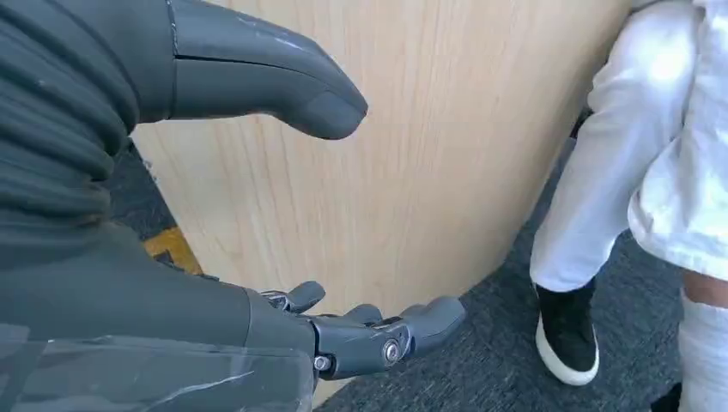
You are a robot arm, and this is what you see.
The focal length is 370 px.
Tell me how far into the scene the point at (658, 386) sits, measured from the camera. Report lengths in metres. Round it. Digits only.

0.79

The point at (696, 133) further away than the point at (572, 213)?

no

Estimate the distance between the camera and the point at (234, 142). Report lengths in metres. Round it. Digits only.

0.24

How far is the point at (690, 332) from me, looking through this camera (metres)? Round it. Digits only.

0.42

I need to know: is the point at (657, 92) over 0.9 metres from the camera?

no

